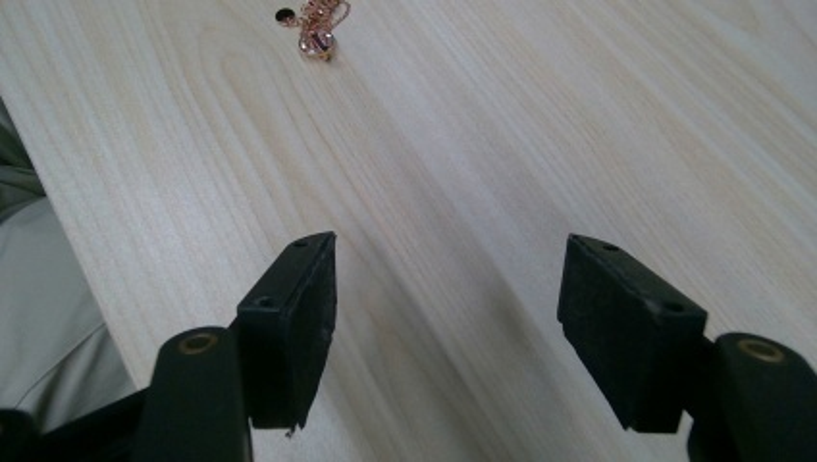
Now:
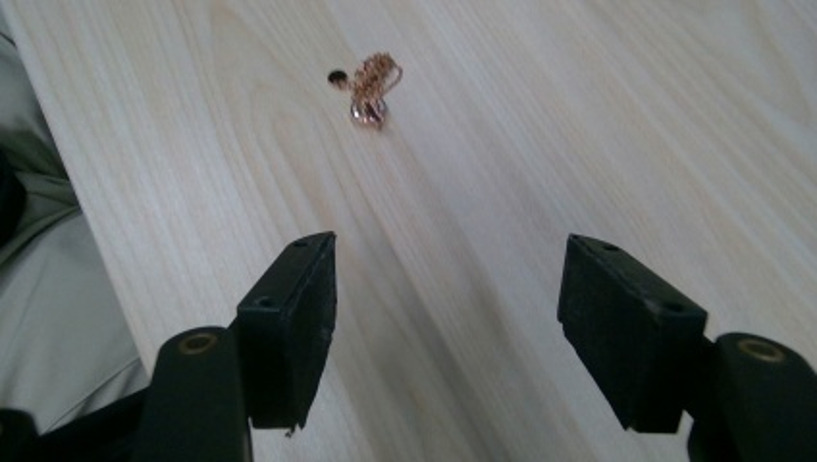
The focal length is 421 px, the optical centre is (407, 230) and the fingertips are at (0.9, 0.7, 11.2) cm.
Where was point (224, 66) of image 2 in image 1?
[170, 11]
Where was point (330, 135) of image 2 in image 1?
[279, 70]
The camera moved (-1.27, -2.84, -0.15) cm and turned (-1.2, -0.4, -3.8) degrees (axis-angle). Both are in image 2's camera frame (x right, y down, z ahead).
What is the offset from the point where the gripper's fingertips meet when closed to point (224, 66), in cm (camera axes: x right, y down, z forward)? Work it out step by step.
Same point in image 1: (170, 11)
Lens distortion: small
Without the rotation = (170, 11) rotated by (1.2, 0.4, 3.8) degrees = (187, -15)
Shift in y = -15 - 66 = -81 px
Pixels from centre = -15 - 230 = -245 px
Depth = (focal length * move down - pixels from centre * move ahead) / shift = (421 * (-2.84) - (-245) * (-0.15)) / (-81) = (-1195.64 - 36.75) / (-81) = -1232.39 / (-81) = 15.2 cm
Right of the camera = (x - centre x) * depth / focal length = (224 - 407) * 15.2 / 421 = -6.6 cm
Down from the camera = (y - centre y) * depth / focal length = (66 - 230) * 15.2 / 421 = -5.9 cm
From the fingertips = (right, down, depth) - fingertips = (-6.6, -5.9, 15.2) - (0.9, 0.7, 11.2) = (-7.5, -6.6, 4.0) cm
Would closing now pinch that exact spot? no
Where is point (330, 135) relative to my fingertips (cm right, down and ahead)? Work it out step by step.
Same point in image 1: (279, 70)
Lens distortion: small
Without the rotation = (279, 70) rotated by (1.2, 0.4, 3.8) degrees = (292, 52)
Shift in y = 52 - 135 = -83 px
Pixels from centre = 52 - 230 = -178 px
Depth = (focal length * move down - pixels from centre * move ahead) / shift = (421 * (-2.84) - (-178) * (-0.15)) / (-83) = (-1195.64 - 26.7) / (-83) = -1222.34 / (-83) = 14.7 cm
Right of the camera = (x - centre x) * depth / focal length = (330 - 407) * 14.7 / 421 = -2.7 cm
Down from the camera = (y - centre y) * depth / focal length = (135 - 230) * 14.7 / 421 = -3.3 cm
From the fingertips = (right, down, depth) - fingertips = (-2.7, -3.3, 14.7) - (0.9, 0.7, 11.2) = (-3.6, -4.0, 3.5) cm
Would closing now pinch that exact spot? no
